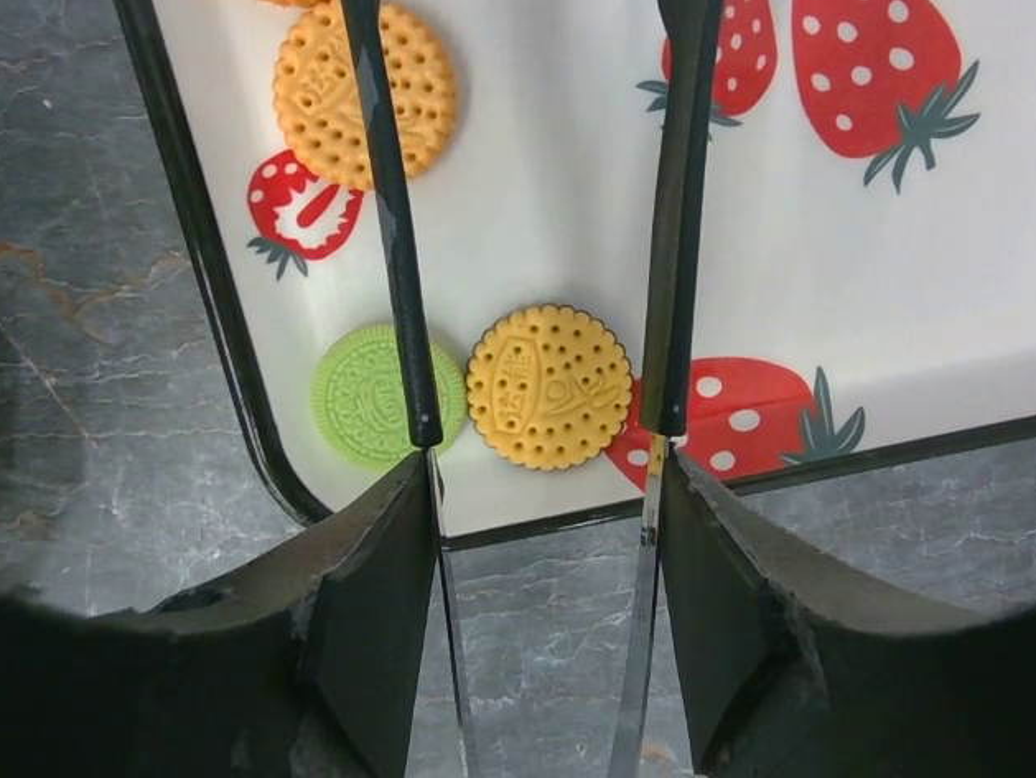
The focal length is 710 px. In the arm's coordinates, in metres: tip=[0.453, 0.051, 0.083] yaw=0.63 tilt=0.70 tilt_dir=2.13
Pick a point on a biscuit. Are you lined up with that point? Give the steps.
Biscuit: pixel (547, 366)
Spot straight below the gripper: (539, 401)
Offset right in the image ≈ 0.003 m
Offset up in the image ≈ 0.010 m
Image right, in the arm's axes = (cos(yaw), sin(yaw)) = (cos(0.63), sin(0.63)) = (0.808, 0.589)
Image up, in the arm's axes = (-sin(yaw), cos(yaw)) = (-0.589, 0.808)
Move = offset right × image right + offset up × image up = 0.003 × (0.808, 0.589) + 0.010 × (-0.589, 0.808) = (-0.003, 0.010) m
Goal = tip + move = (0.453, 0.051) + (-0.003, 0.010) = (0.450, 0.061) m
Length of the move = √((-0.003)² + 0.010²) = 0.010 m
Lined up (within 0.02 m)? 0.010 < 0.02, so yes
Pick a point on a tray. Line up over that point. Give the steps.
Tray: pixel (979, 249)
Spot straight below the gripper: (539, 401)
Offset right in the image ≈ 0.133 m
Offset up in the image ≈ 0.044 m
Image right, in the arm's axes = (cos(yaw), sin(yaw)) = (cos(0.63), sin(0.63)) = (0.808, 0.589)
Image up, in the arm's axes = (-sin(yaw), cos(yaw)) = (-0.589, 0.808)
Move = offset right × image right + offset up × image up = 0.133 × (0.808, 0.589) + 0.044 × (-0.589, 0.808) = (0.082, 0.114) m
Goal = tip + move = (0.453, 0.051) + (0.082, 0.114) = (0.535, 0.165) m
Length of the move = √(0.082² + 0.114²) = 0.140 m
Lined up to begin with (within 0.02 m)? 0.140 ≥ 0.02, so no
